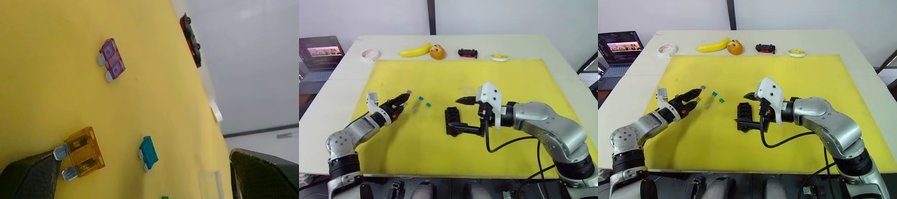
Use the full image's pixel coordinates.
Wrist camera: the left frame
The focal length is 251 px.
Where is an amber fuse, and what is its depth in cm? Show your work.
Position in the image: (82, 154)
Edges: (70, 135), (87, 175)
Apparent span = sqrt((87 - 70)**2 + (175 - 135)**2) = 43 px
Real span ~ 1.6 cm
Depth = focal length * real span / apparent span = 251 * 1.6 / 43 = 9.3 cm
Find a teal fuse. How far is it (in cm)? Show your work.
Position in the image: (149, 154)
Edges: (142, 139), (152, 167)
Apparent span = sqrt((152 - 142)**2 + (167 - 139)**2) = 30 px
Real span ~ 2.0 cm
Depth = focal length * real span / apparent span = 251 * 2.0 / 30 = 16.7 cm
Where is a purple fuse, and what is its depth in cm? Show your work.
Position in the image: (112, 59)
Edges: (104, 43), (117, 77)
Apparent span = sqrt((117 - 104)**2 + (77 - 43)**2) = 36 px
Real span ~ 1.9 cm
Depth = focal length * real span / apparent span = 251 * 1.9 / 36 = 13.2 cm
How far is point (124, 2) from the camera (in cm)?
18.2
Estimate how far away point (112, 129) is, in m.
0.131
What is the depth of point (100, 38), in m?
0.138
